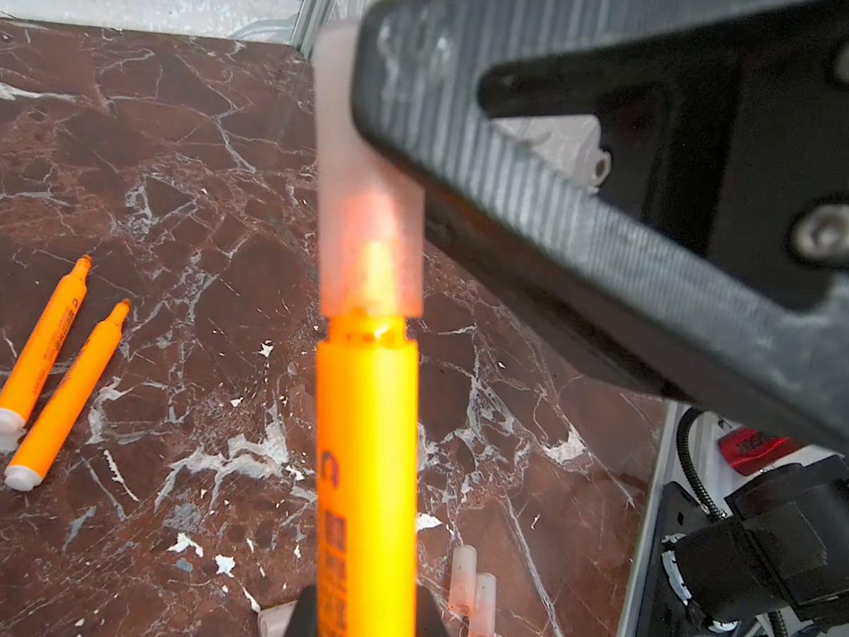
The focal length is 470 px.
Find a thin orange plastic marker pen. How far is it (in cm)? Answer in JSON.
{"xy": [46, 438], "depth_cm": 23.4}
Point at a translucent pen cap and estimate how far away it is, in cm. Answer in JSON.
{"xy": [369, 212], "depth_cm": 6.1}
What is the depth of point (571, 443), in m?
0.448
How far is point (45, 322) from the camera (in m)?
0.269
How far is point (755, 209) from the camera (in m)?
0.070
